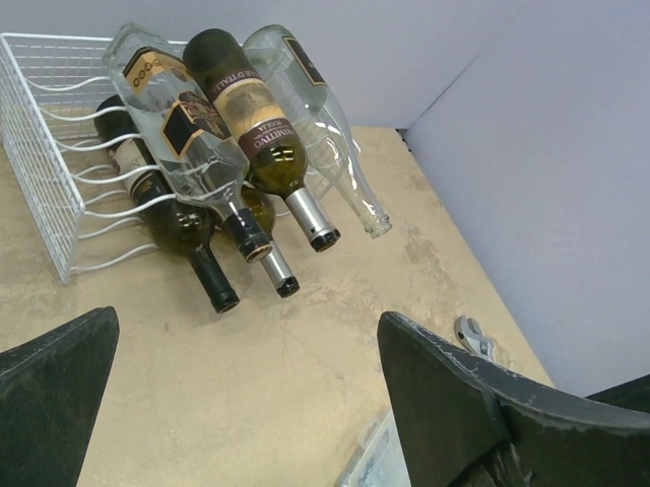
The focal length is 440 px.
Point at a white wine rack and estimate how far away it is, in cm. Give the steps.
Position in the image: (55, 83)
Edge pixels: (33, 34), (125, 259)
Size in the image = √((125 - 33)² + (259 - 34)²) = 243 px
Real size ≈ 24.4 cm
Distance = focal length · real size / size in the image = 440 · 24.4 / 243 = 44.2 cm
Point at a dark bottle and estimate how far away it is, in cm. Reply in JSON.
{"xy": [181, 222], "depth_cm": 48.5}
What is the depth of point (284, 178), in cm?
47.8
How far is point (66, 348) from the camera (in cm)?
10.8
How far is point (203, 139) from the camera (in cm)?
40.6
